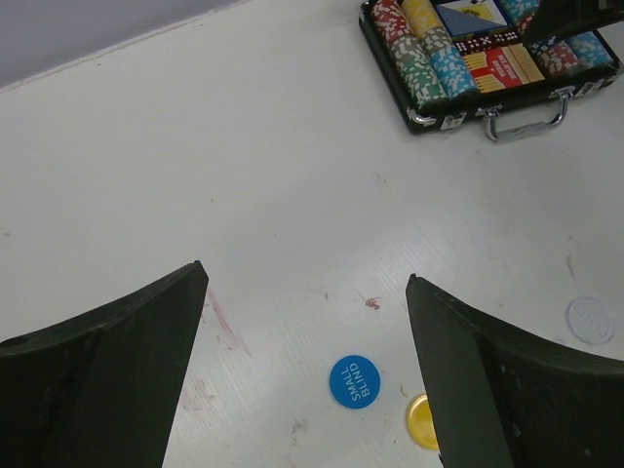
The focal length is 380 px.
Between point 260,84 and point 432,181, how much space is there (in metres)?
0.258

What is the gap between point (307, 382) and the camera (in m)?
0.376

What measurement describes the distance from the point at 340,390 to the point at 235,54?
45.0cm

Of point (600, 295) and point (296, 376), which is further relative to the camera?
point (600, 295)

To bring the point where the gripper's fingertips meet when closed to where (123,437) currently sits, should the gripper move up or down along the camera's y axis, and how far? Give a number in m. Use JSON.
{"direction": "down", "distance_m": 0.028}

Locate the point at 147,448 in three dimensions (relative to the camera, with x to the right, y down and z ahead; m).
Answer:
(-0.045, 0.057, 0.102)

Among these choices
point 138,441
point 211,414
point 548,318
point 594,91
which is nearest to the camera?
point 138,441

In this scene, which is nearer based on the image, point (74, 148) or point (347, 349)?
point (347, 349)

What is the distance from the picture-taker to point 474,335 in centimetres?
8.9

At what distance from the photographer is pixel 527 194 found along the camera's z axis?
0.459 metres

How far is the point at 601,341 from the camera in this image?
15.71 inches

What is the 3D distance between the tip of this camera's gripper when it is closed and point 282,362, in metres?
0.258

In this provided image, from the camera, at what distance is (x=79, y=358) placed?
0.074m

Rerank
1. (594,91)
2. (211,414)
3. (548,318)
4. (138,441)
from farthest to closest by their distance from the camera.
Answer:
(594,91), (548,318), (211,414), (138,441)

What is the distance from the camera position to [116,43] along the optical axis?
1.724 feet

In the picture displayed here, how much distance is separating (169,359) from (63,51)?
560 mm

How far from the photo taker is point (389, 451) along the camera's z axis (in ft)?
1.171

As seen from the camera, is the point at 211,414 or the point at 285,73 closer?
the point at 211,414

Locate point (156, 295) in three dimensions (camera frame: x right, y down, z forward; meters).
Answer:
(-0.048, 0.017, 0.116)

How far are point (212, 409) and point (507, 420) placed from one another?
1.135 ft

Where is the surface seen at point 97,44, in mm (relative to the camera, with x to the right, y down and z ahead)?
(-296, -266, 516)

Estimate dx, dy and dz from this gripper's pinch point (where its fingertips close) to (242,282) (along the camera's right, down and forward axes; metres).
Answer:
(-0.071, 0.028, 0.261)

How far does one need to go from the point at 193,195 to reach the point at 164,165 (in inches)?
2.22

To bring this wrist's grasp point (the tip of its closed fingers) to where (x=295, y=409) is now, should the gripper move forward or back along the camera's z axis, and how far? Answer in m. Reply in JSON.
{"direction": "forward", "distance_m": 0.219}

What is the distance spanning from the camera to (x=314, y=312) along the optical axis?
0.402 metres

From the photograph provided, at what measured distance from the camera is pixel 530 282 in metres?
0.420

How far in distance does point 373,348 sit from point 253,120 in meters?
0.312
